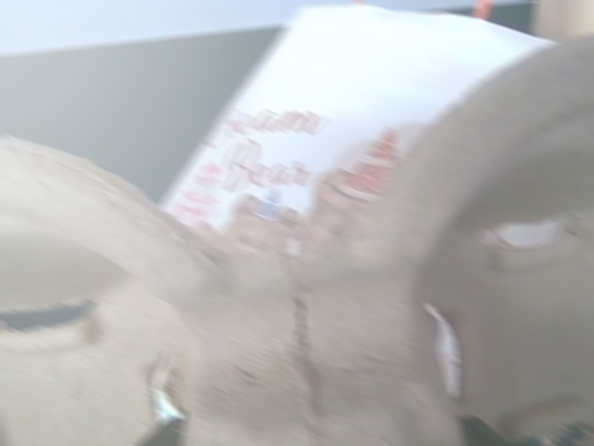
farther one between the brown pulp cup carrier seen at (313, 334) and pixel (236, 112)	Pixel (236, 112)
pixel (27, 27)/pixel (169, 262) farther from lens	Pixel (27, 27)
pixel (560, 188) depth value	9 cm
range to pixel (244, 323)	8 cm
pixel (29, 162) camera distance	7 cm
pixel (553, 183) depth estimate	9 cm
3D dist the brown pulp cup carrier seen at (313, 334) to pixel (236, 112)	27 cm
